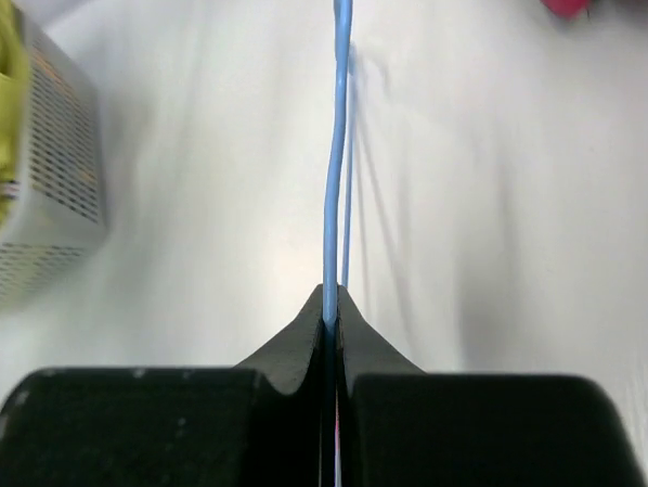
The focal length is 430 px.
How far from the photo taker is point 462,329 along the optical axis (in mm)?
245

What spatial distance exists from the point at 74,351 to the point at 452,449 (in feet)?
1.61

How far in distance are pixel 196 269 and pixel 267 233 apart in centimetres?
7.9

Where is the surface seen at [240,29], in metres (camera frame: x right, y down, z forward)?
(-0.087, -0.221, 0.440)

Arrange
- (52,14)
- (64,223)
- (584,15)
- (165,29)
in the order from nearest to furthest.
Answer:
(584,15), (64,223), (165,29), (52,14)

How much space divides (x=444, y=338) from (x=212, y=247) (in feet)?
0.70

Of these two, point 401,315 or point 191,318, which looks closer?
point 401,315

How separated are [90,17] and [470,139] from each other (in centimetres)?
64.5

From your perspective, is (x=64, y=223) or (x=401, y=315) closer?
(x=401, y=315)

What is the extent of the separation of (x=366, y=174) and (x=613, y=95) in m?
0.16

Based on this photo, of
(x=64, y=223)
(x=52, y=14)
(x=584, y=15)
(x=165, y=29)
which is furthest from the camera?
(x=52, y=14)

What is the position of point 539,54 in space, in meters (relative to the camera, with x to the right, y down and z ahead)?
(0.138, -0.121, 0.267)

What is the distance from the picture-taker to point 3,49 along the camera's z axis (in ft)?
1.20

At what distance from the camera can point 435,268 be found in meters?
0.26

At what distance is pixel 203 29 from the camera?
47.6 cm

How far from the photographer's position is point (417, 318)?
26.1 centimetres

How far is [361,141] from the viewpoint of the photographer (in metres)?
0.32

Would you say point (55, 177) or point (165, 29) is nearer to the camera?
point (55, 177)

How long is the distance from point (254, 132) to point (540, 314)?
277 millimetres

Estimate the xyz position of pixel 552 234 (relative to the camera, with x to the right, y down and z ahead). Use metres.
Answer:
(0.129, -0.005, 0.234)

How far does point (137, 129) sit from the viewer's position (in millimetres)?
491

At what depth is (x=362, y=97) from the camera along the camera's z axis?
1.085 ft

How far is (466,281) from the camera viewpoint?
0.25 m
